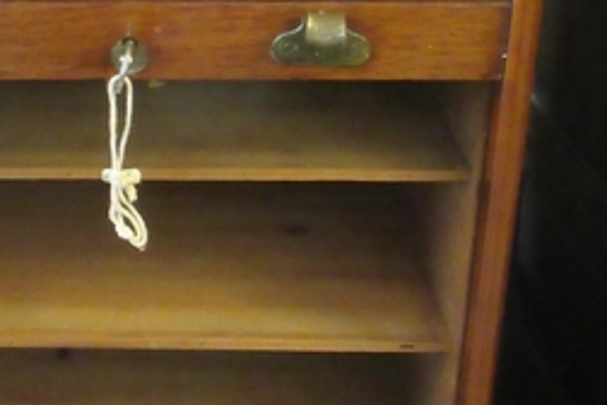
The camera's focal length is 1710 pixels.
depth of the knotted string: 36 inches
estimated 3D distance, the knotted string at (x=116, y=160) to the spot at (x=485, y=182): 8 inches
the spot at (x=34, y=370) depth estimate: 46 inches
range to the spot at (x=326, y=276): 41 inches
